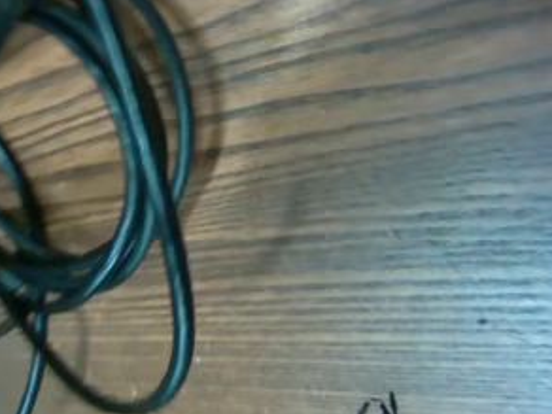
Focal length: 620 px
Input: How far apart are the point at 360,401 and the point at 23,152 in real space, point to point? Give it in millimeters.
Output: 136
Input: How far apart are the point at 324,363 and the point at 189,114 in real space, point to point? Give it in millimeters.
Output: 88
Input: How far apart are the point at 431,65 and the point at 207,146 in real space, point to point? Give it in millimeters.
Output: 62
